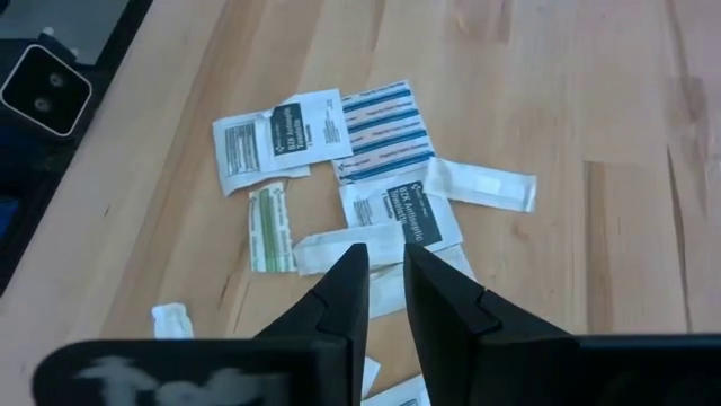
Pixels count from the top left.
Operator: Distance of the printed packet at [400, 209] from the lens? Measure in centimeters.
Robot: 20.3cm
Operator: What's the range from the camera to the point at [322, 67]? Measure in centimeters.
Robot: 24.7cm
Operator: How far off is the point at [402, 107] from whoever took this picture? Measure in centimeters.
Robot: 22.8cm
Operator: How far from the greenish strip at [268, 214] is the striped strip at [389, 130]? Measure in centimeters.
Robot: 8.7cm
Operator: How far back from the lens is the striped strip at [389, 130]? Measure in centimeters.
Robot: 22.3cm
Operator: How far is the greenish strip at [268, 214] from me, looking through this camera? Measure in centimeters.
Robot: 20.9cm
